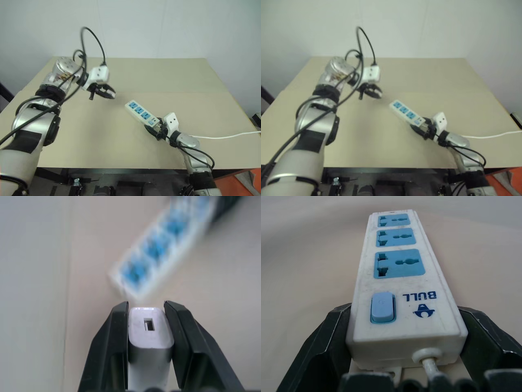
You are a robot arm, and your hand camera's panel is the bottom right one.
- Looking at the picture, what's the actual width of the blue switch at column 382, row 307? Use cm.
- 1.1 cm
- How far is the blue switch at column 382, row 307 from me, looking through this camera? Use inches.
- 3.0 in
